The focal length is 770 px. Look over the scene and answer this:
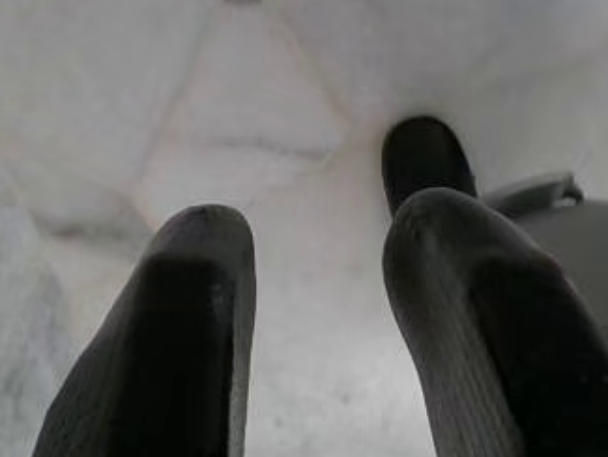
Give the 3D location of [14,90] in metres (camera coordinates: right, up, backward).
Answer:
(-0.269, 0.127, -0.676)

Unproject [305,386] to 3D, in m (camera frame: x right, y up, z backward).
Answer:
(0.001, -0.141, -0.690)

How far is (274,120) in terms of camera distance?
65.8cm

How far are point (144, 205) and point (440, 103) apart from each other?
0.908 feet

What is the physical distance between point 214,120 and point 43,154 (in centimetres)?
16.4

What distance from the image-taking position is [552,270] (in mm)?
77

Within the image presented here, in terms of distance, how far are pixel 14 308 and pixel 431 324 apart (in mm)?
683

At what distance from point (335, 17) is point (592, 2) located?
214mm

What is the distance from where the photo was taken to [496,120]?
644 millimetres

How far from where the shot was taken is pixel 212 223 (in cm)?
9.4

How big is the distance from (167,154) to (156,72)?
74 millimetres

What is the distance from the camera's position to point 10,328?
707 mm

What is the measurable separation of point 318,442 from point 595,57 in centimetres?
41.4

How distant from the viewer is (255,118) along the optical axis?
659 mm

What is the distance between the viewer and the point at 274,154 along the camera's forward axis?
0.66 meters

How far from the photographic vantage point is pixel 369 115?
65.1 cm

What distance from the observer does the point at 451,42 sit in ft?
2.09

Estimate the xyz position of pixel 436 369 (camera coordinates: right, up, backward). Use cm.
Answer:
(1.5, -1.6, -8.7)
